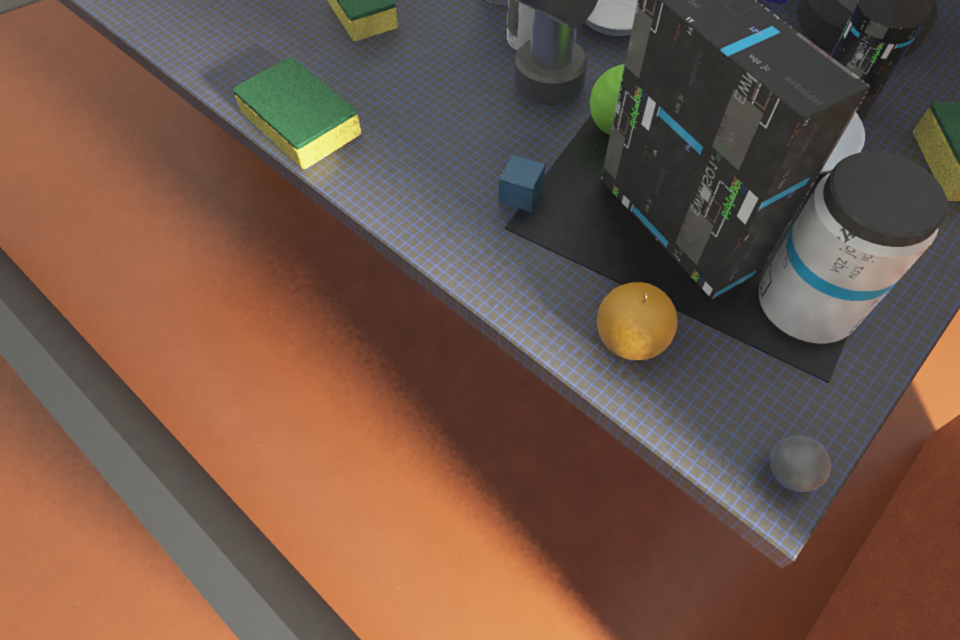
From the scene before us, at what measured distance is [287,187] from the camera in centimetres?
167.2

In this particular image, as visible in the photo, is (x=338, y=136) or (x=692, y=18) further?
(x=338, y=136)

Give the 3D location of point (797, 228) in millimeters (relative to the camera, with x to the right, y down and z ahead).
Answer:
(242, -70, 529)

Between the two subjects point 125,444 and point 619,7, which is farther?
point 619,7

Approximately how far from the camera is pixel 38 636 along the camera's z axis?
3.794 feet

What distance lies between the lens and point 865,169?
19.30 inches

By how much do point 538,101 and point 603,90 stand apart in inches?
3.47

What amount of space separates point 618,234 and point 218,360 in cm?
104.0

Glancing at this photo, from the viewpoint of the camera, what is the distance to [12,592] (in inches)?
46.97

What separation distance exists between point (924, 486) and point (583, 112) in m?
0.90

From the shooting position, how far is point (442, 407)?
4.491 ft

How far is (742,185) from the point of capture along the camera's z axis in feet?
1.67

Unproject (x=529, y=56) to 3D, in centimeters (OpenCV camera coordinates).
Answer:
(5.2, -27.6, 72.7)

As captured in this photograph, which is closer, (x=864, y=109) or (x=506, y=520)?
(x=864, y=109)

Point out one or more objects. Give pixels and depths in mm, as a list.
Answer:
- cube (521, 183): 635 mm
- box (723, 131): 499 mm

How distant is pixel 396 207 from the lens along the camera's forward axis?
0.67 m

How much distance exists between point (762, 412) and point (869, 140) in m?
0.35

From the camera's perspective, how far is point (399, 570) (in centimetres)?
120.8
